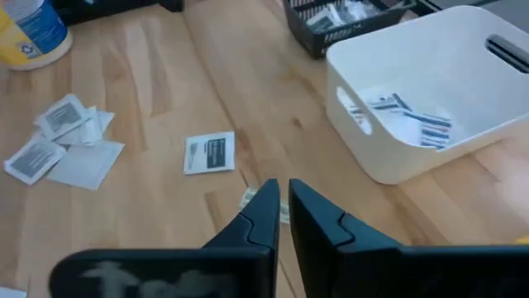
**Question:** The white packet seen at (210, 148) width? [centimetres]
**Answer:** about 5.4 cm

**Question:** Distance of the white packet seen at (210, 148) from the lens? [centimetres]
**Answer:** about 30.3 cm

